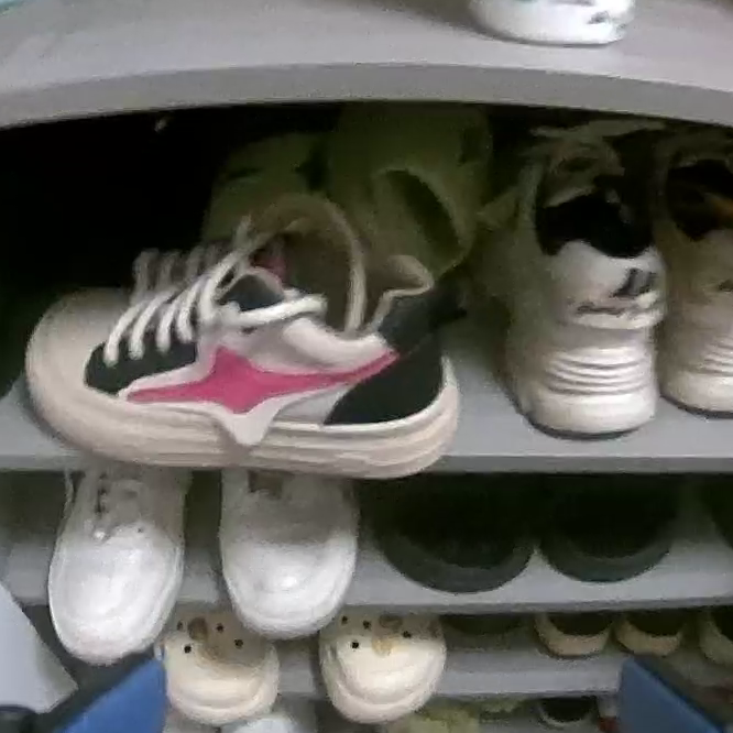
[request] A time-of-flight sensor at the camera times light round trips. Which gives the longer round trip: the pink-and-white sneaker at (225,358) or the white shoe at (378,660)?
[reply] the white shoe
[request] Suppose the pink-and-white sneaker at (225,358) gets carried past the white shoe to its far side. Would it go left or right across the image?
[reply] right
[request] If this image were mirrored left-to-right, would the white shoe then be to the left or right of the pink-and-white sneaker at (225,358)?
[reply] left
[request] Which of the pink-and-white sneaker at (225,358) or the white shoe would a ball rolled straight from the camera at constant speed hit first, if aimed at each in turn?
[reply] the pink-and-white sneaker
